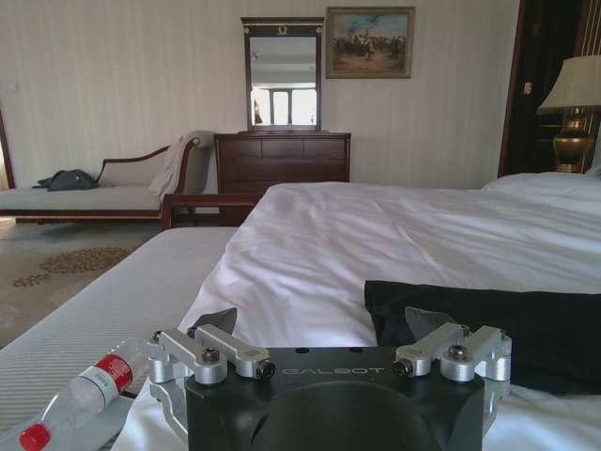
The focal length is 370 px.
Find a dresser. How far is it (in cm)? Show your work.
Location: (255, 162)
Edge pixels: (217, 162), (349, 162)
Size in pixels = 349 - 217 = 132 px
Real size ≈ 114.2 cm
Depth = focal length * real size / size in pixels = 370 * 114.2 / 132 = 320.1 cm
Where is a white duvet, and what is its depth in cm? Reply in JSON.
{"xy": [293, 270], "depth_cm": 66.0}
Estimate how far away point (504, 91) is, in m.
3.527
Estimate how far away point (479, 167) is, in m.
3.699
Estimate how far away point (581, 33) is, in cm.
258.5
